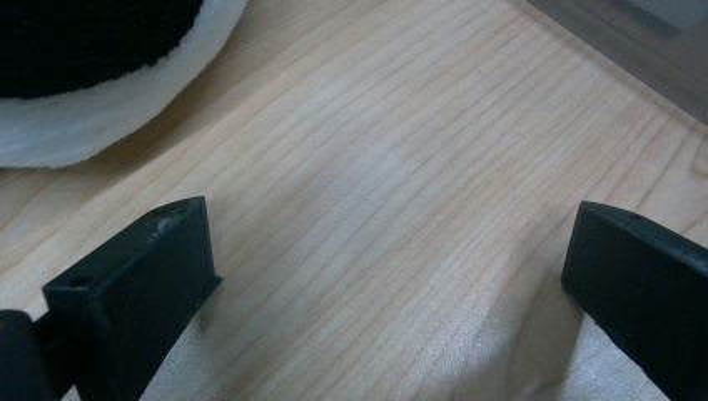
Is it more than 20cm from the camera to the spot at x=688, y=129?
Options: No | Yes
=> No
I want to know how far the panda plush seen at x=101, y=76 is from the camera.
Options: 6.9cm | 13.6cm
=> 6.9cm
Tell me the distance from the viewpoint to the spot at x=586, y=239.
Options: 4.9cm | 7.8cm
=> 7.8cm
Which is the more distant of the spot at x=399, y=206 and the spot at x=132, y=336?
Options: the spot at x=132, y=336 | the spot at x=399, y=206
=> the spot at x=399, y=206
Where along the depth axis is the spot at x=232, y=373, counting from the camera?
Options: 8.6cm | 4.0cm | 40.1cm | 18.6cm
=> 8.6cm
